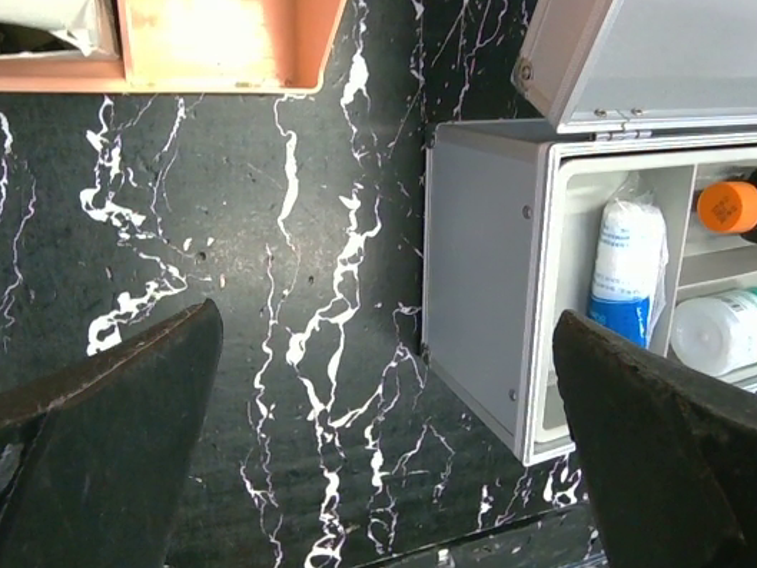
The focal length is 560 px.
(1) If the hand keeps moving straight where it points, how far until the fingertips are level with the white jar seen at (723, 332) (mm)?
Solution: Roughly 86 mm ahead of the tips.
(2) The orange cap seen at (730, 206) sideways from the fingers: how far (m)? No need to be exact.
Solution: Maybe 0.19 m right.
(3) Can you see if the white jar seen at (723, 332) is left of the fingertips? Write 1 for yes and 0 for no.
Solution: 0
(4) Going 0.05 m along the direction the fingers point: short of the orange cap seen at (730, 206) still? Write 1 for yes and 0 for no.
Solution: 1
